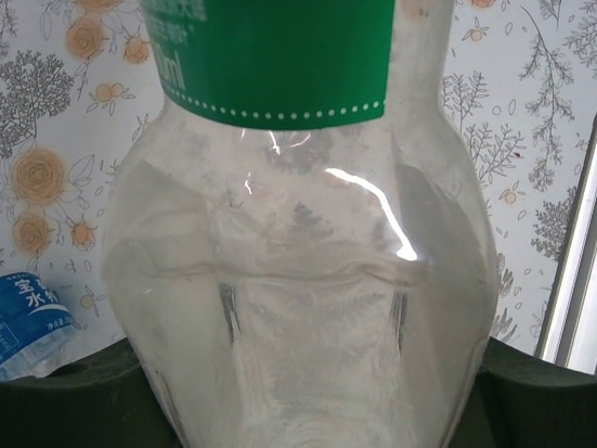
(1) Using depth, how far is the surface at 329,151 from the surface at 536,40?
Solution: ~167 millimetres
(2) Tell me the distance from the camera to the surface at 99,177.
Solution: ~312 millimetres
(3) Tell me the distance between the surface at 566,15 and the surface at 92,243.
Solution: ~377 millimetres
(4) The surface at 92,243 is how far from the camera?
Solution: ~311 millimetres
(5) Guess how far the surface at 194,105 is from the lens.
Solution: ~308 millimetres
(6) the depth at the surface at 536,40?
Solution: ~299 millimetres
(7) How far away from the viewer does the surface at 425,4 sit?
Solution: ~299 millimetres
